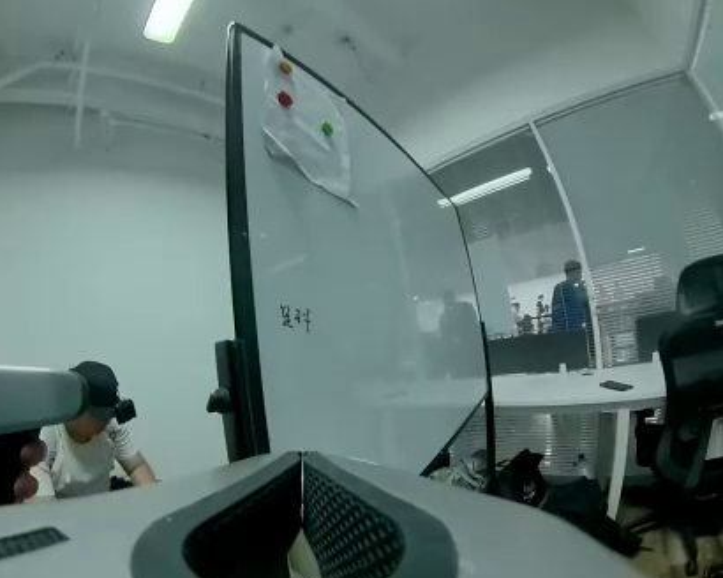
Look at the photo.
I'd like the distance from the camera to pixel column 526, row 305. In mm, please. About 1607 mm.
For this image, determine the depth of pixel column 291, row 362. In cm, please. About 25.5 cm.
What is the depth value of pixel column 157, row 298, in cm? About 161.7 cm.
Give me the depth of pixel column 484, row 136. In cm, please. About 174.2 cm.
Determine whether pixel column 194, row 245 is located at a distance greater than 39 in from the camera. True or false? True.
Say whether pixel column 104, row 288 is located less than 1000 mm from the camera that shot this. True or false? False.
